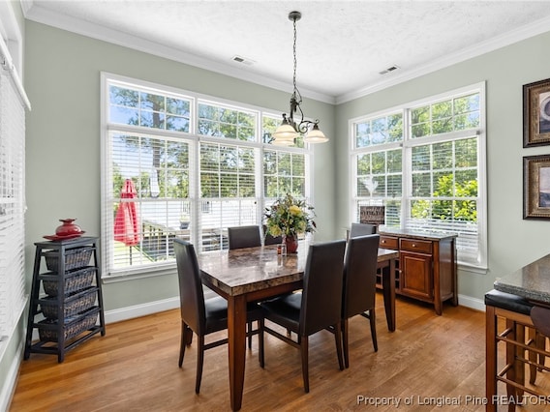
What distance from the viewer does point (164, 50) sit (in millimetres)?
3623

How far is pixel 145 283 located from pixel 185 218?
89cm

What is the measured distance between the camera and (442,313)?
340cm

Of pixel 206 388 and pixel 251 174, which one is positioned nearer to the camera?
pixel 206 388

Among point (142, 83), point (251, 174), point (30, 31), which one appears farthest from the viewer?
point (251, 174)

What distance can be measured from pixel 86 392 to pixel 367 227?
9.39 feet

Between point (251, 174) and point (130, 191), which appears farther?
point (251, 174)

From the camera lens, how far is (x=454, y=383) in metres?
2.14

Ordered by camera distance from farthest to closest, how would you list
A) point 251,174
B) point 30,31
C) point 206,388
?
point 251,174 → point 30,31 → point 206,388

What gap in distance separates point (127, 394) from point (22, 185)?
6.49 feet

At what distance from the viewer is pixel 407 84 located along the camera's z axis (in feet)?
14.0

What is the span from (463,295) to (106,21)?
5.09 m

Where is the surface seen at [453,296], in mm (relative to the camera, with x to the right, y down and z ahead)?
(2201, 1114, 3630)

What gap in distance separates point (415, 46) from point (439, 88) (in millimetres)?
702

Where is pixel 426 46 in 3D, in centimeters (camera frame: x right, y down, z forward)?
(181, -190, 352)

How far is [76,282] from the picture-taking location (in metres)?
2.76

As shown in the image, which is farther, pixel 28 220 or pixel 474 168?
pixel 474 168

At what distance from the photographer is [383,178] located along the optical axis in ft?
15.3

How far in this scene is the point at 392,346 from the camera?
8.82ft

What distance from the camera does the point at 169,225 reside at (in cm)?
375

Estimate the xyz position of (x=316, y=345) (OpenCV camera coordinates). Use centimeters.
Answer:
(38, 130, 278)

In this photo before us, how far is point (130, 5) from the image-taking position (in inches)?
112

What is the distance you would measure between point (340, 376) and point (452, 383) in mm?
801
